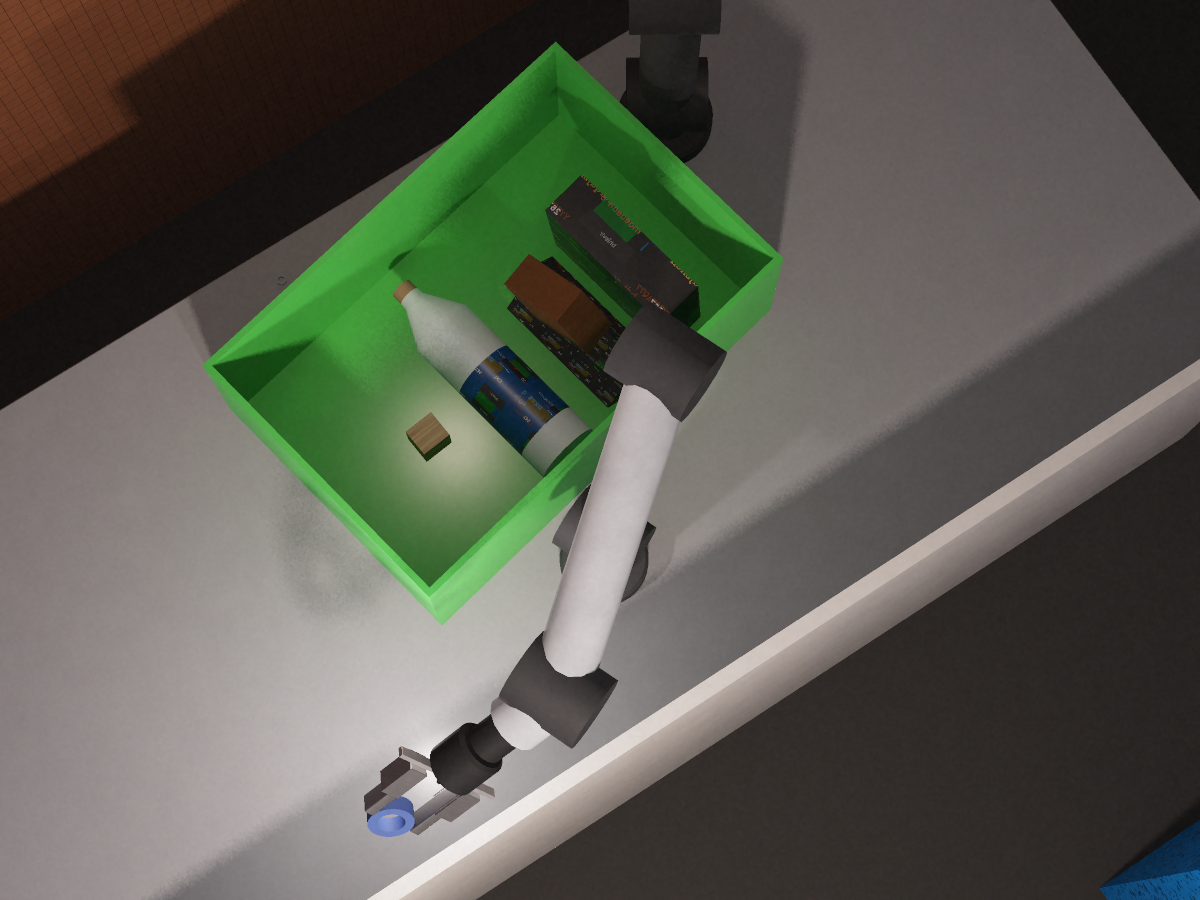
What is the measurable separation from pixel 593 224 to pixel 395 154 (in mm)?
956

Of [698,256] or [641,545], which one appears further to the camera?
[698,256]

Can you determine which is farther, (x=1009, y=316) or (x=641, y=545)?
(x=1009, y=316)

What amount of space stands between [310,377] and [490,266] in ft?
0.917

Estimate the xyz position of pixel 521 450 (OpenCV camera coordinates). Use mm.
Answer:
(-100, 1, 2887)

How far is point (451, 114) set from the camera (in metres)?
3.732

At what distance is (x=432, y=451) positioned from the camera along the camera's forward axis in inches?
114.90

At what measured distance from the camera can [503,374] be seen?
288.0 centimetres

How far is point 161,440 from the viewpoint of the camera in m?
2.953

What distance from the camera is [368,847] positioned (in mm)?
2834

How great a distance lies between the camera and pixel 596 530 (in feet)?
7.604

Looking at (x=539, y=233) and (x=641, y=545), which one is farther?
(x=539, y=233)

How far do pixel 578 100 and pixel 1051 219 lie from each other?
0.653 metres

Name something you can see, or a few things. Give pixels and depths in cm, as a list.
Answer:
- box (619, 254): 283.2 cm

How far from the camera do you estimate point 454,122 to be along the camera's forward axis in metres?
3.728

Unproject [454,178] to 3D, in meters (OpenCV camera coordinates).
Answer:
(-0.187, -0.350, 2.918)

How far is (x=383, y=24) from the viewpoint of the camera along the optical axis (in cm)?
351.0

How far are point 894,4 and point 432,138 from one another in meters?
0.930
